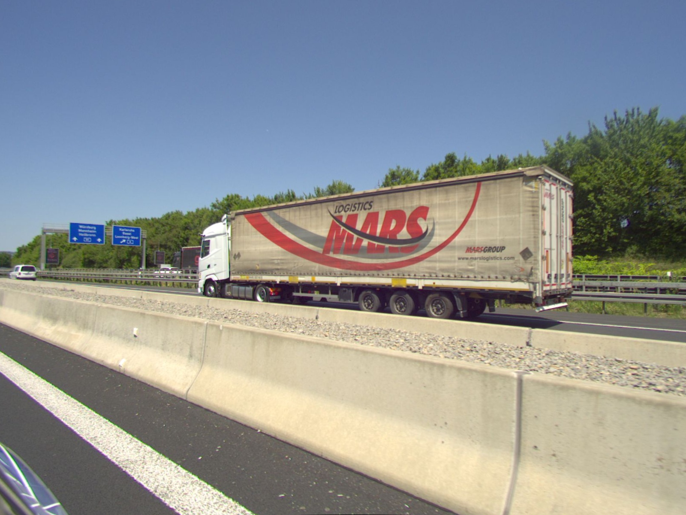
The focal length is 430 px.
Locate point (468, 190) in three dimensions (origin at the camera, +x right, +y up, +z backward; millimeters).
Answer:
(3436, 1776, -11586)

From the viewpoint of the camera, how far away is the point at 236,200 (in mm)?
74389

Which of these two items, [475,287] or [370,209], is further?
[370,209]

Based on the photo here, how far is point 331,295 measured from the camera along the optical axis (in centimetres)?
1574

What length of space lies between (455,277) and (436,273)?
0.60 m

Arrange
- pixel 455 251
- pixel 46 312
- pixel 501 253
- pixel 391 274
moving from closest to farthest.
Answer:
pixel 46 312 → pixel 501 253 → pixel 455 251 → pixel 391 274

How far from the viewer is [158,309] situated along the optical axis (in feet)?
29.4

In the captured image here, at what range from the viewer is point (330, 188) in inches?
2396

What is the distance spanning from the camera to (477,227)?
1135 cm

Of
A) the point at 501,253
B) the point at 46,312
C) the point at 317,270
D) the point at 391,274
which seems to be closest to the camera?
the point at 46,312

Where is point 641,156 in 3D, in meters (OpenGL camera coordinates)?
(24.53, 8.06, -34.35)

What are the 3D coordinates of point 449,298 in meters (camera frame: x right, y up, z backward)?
(3.01, -1.13, -12.00)

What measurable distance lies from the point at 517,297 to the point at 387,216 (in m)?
4.58

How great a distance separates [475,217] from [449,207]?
2.87 feet

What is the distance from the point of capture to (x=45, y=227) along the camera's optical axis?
2870 inches

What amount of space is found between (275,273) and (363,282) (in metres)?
4.64

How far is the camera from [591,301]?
32.5ft

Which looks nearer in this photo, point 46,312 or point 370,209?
point 46,312

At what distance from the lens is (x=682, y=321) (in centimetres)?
1290

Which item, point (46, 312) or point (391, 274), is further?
point (391, 274)

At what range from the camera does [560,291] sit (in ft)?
32.7

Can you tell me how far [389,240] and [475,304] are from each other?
3.23 m

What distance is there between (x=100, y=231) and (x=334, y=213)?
77.0 m
